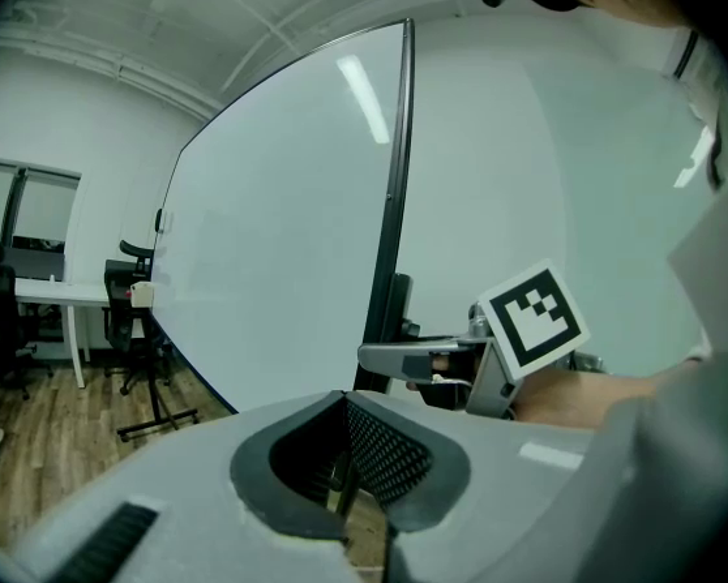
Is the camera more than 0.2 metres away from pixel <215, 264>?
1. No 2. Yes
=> 2
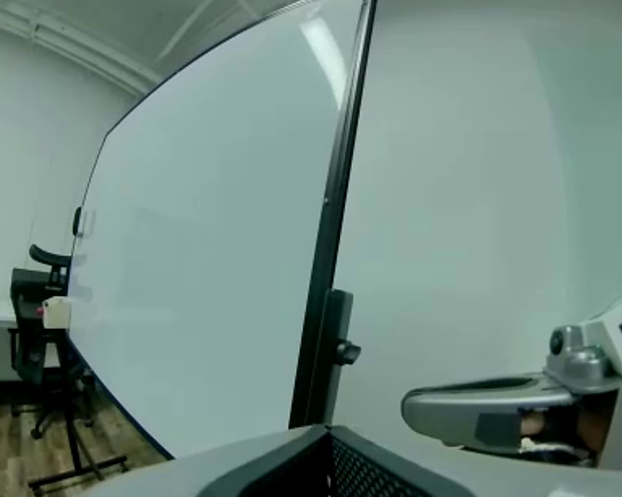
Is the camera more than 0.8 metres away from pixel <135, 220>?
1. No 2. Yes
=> 1
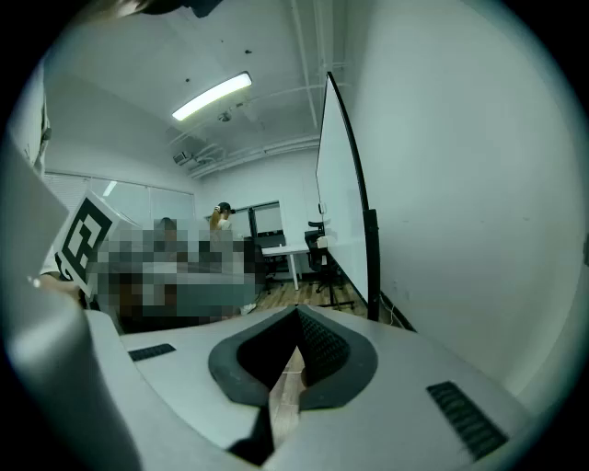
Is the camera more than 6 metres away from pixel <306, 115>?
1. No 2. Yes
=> 1
